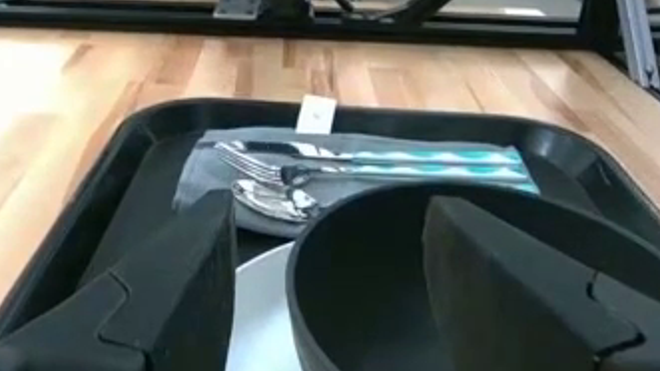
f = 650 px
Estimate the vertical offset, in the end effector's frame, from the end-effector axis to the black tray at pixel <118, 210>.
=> Down: 15.9 centimetres
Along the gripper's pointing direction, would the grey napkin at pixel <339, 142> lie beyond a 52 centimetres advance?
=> No
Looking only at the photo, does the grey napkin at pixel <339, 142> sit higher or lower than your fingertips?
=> Higher
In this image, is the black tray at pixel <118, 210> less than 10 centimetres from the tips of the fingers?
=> No
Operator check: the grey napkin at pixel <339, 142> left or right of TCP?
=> right
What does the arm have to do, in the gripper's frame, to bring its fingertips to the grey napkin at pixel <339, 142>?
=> Right: 3.9 centimetres, down: 13.6 centimetres and forward: 35.2 centimetres
